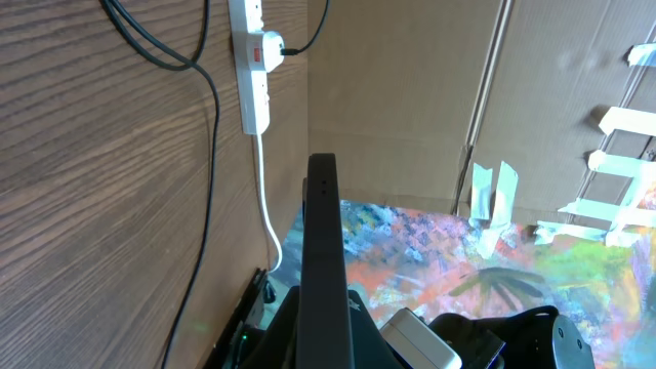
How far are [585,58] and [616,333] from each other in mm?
866

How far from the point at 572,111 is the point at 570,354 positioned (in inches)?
28.89

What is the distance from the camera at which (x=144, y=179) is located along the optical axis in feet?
1.044

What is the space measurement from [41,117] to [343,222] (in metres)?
0.872

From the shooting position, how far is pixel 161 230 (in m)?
0.353

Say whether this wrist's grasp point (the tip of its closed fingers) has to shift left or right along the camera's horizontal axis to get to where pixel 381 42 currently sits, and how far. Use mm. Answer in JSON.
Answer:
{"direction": "right", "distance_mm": 125}

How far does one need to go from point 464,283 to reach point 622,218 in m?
0.448

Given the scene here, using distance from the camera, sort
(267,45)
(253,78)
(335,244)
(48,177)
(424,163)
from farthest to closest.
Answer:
(424,163) → (253,78) → (267,45) → (48,177) → (335,244)

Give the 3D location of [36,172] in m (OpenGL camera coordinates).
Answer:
(-0.194, 0.008, -0.219)

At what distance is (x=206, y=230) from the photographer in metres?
0.441

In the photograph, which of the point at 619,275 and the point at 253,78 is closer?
the point at 253,78

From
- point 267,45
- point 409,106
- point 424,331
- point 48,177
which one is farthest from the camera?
point 409,106

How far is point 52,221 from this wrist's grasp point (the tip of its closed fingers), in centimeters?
23.9

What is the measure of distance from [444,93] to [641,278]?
77.1 cm

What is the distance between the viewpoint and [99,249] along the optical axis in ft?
0.907

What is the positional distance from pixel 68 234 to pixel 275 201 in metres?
0.471

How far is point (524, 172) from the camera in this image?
0.856 m

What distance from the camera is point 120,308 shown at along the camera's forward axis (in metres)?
0.306

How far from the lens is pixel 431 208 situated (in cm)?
95.8

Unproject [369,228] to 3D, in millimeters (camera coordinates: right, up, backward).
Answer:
(124, -132, -1031)

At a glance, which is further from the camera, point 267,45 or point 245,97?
point 245,97

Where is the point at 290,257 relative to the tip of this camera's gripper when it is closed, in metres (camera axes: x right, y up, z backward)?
(-0.122, -0.198, -0.969)

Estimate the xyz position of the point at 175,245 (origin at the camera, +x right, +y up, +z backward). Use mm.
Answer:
(-176, -69, -381)

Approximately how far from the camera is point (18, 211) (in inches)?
8.30

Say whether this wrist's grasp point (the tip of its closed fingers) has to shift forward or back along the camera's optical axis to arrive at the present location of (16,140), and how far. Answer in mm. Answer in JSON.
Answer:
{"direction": "forward", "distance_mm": 109}

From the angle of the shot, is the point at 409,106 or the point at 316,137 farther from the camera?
the point at 316,137

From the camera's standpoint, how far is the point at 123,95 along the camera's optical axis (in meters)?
0.281
